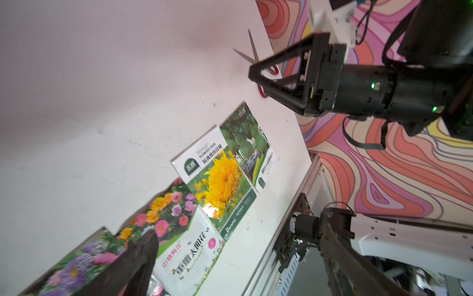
- the seed packet at [244, 135] depth along approach from the jaw tips: 28.6 centimeters.
- left or right from the jaws to the seed packet at [244, 135]: Right.
